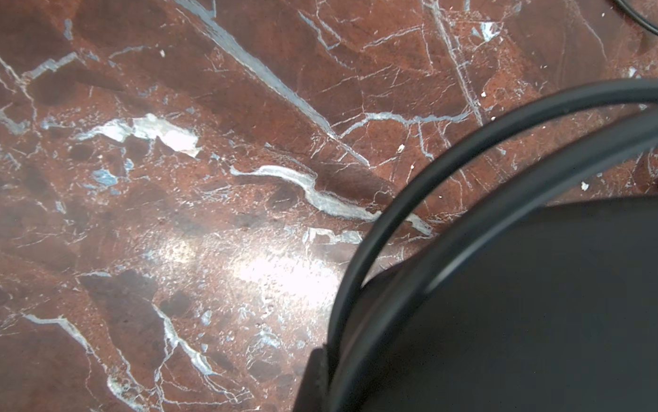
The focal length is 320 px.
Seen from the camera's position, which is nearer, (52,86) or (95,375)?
(52,86)

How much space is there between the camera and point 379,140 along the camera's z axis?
182 mm

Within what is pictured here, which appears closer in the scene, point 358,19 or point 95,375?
point 358,19

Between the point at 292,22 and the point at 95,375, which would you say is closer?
the point at 292,22

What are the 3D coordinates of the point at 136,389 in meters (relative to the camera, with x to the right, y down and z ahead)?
(-0.115, 0.101, 0.200)

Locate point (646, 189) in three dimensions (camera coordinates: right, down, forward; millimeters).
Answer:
(232, -12, 224)

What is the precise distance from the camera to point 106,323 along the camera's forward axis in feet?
0.609

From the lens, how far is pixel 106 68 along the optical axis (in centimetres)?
15.1

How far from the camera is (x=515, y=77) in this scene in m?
0.185

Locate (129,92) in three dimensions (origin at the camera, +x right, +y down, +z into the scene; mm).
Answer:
(-97, -52, 155)

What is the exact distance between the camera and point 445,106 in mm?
183

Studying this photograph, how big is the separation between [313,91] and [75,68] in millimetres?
112

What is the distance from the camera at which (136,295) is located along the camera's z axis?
7.25 inches

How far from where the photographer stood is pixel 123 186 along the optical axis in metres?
0.167

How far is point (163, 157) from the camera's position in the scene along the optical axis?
166mm

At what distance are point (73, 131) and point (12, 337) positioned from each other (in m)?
0.112

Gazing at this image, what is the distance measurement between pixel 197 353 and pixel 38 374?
0.275 ft

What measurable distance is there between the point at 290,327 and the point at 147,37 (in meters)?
0.168

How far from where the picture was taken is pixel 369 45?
16.7 centimetres

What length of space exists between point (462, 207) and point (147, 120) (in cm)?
18.6

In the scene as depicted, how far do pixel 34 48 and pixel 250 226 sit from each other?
4.90 inches
